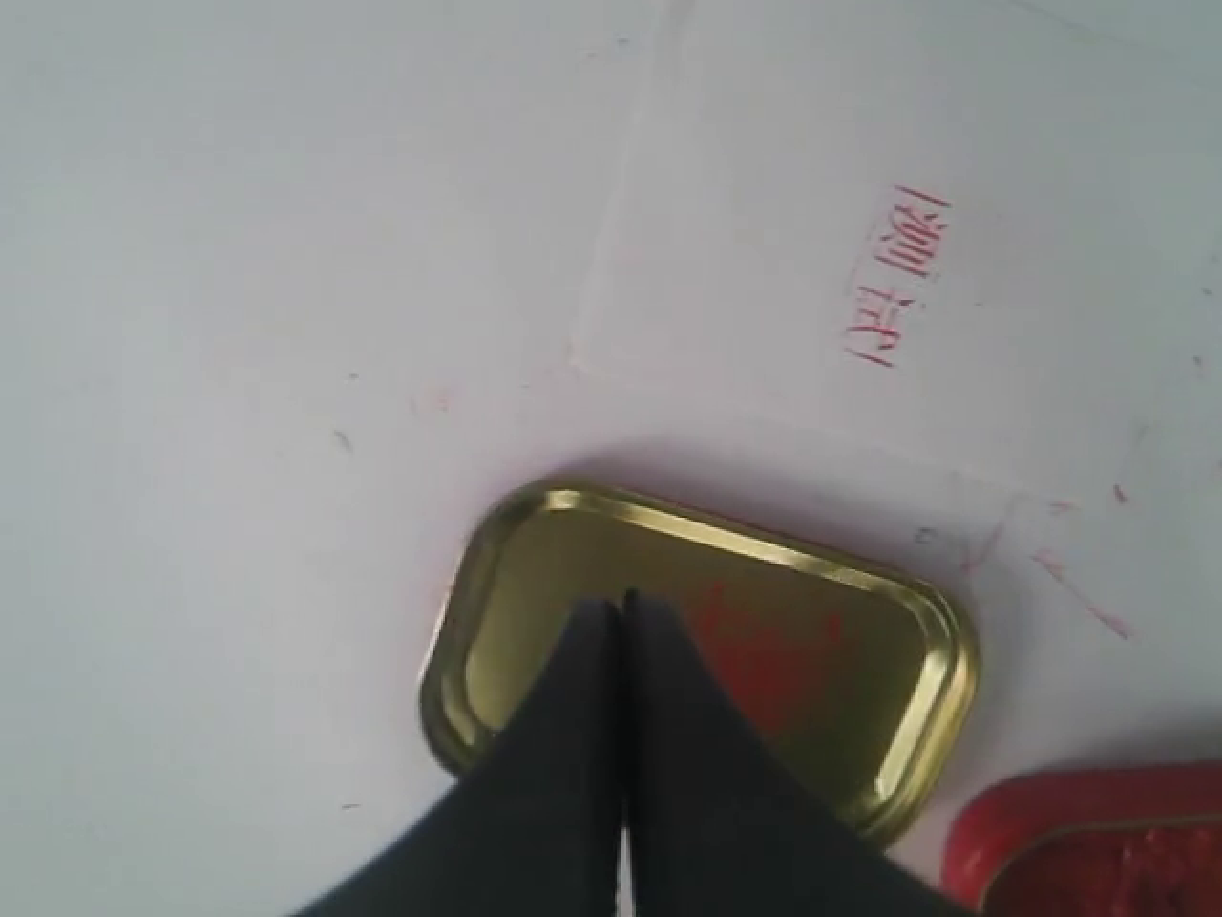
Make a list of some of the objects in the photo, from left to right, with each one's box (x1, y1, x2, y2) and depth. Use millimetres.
gold metal tray: [420, 481, 980, 844]; 246 mm
white paper sheet: [575, 0, 1222, 499]; 223 mm
red tray: [943, 762, 1222, 917]; 259 mm

